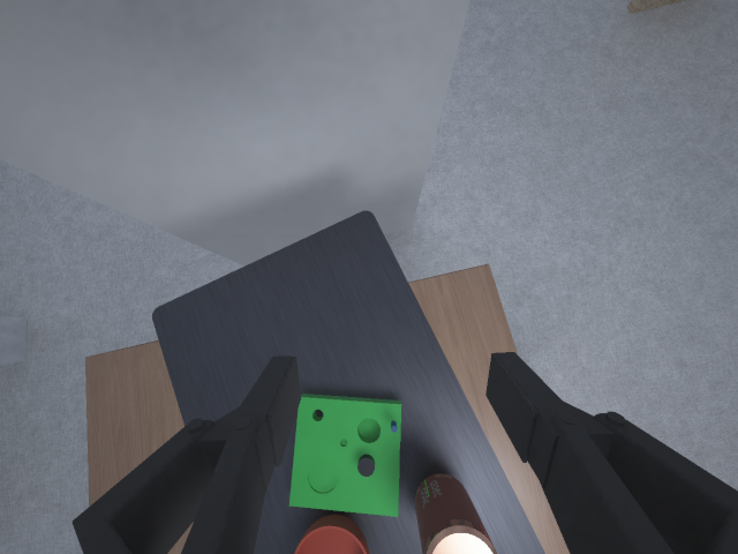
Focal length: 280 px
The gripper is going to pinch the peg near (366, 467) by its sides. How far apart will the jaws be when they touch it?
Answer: 0.02 m
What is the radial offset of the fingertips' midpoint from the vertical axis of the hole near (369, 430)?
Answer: 0.12 m
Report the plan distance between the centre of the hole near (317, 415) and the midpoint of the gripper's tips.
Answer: 0.14 m
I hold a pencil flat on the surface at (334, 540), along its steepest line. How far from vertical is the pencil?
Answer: 90°
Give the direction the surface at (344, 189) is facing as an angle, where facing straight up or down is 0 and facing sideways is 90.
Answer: 90°
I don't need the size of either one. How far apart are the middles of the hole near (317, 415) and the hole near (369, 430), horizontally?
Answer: 0.07 m
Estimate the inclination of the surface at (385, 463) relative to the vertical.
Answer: 90°
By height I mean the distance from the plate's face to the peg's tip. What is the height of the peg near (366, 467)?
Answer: 0.01 m
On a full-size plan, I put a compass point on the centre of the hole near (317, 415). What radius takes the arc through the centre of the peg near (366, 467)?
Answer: 0.09 m
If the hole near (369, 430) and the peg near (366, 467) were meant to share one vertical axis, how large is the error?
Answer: 0.04 m
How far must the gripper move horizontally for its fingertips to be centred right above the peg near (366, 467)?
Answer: 0.16 m
